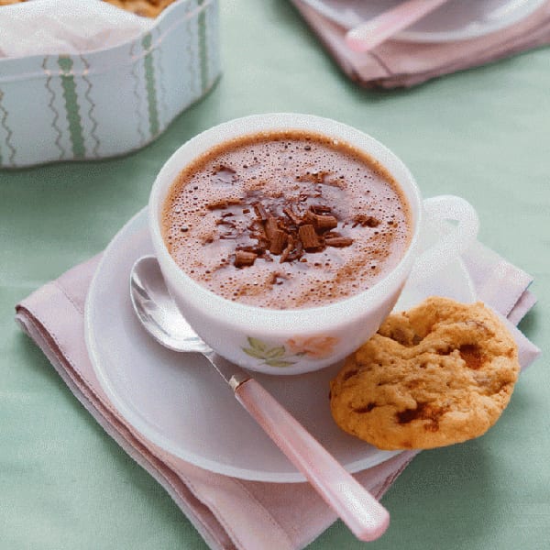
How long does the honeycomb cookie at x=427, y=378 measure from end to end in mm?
That's around 65 millimeters.
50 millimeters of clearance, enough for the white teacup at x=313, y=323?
no
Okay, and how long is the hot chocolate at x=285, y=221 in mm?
Probably 86 millimeters.
